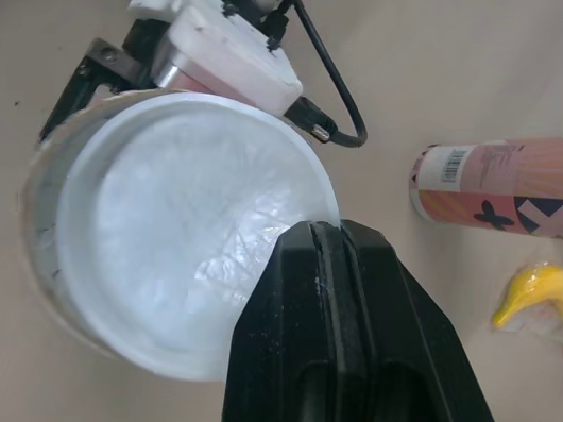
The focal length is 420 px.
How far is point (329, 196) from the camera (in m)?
0.107
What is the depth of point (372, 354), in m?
0.058
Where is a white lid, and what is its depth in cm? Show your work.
Position in the image: (182, 193)
Edges: (99, 335), (265, 113)
Apparent span = √((265 - 99)² + (335 - 113)²) = 277 px
True span ≈ 6.3 cm
Depth = focal length × true span / apparent span = 420 × 6.3 / 277 = 9.6 cm
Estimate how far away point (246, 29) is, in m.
0.146
